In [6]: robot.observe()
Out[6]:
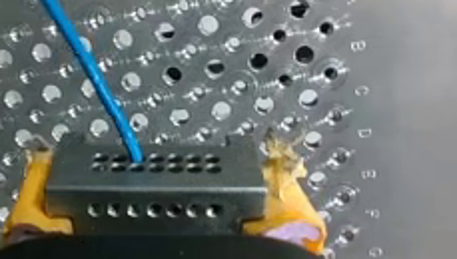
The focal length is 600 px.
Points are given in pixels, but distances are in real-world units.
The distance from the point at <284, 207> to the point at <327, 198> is 200 mm.
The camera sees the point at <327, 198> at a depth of 315 mm.
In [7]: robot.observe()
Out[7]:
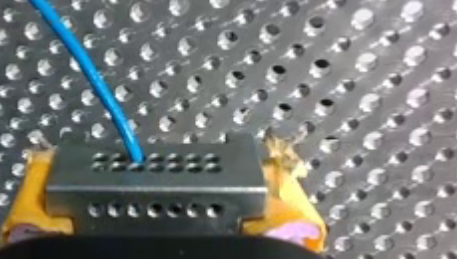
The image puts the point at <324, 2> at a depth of 272 mm.
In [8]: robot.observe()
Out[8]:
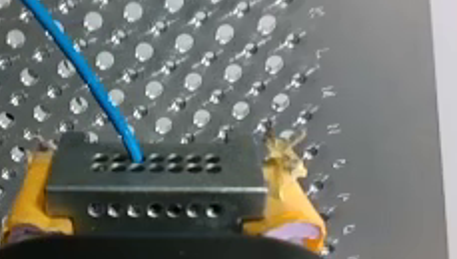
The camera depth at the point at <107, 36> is 294 mm.
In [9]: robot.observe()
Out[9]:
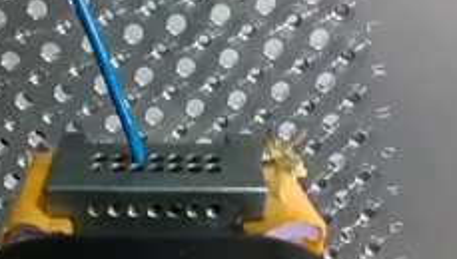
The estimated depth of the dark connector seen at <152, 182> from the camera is 118 mm.
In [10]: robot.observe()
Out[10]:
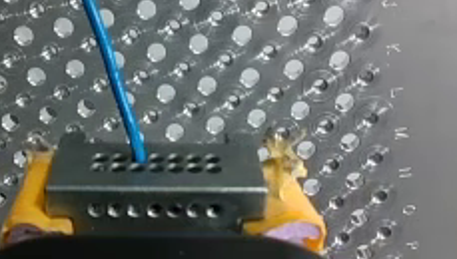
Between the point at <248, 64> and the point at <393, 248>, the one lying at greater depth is the point at <393, 248>.
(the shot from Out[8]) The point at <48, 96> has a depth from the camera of 303 mm.
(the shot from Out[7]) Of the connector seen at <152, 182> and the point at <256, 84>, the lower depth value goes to the connector seen at <152, 182>.
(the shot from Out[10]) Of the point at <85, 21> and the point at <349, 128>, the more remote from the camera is the point at <349, 128>.
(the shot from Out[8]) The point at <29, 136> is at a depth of 311 mm.
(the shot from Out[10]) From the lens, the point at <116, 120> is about 294 mm away.
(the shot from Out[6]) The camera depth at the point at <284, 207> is 120 mm.
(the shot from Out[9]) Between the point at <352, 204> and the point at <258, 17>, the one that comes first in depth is the point at <258, 17>.
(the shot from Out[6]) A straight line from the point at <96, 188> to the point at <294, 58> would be 192 mm long.
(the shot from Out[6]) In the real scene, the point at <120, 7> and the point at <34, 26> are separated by 43 mm, point to point.
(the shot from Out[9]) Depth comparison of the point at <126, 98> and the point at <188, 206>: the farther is the point at <126, 98>.
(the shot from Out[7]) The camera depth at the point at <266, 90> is 295 mm.
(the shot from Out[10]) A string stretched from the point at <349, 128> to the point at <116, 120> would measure 119 mm.
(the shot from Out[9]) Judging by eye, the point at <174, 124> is 298 mm from the camera.
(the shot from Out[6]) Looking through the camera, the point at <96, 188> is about 114 mm away.
